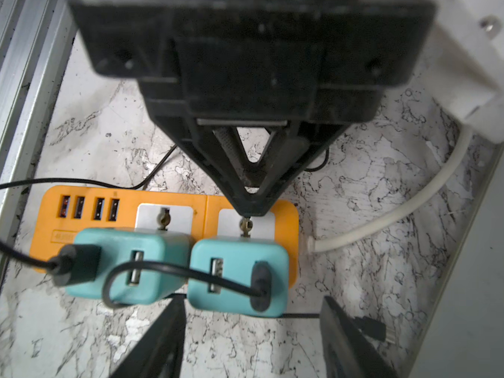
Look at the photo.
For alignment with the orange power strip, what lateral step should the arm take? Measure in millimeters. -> 110 mm left
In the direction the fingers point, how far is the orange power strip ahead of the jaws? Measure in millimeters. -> 63 mm
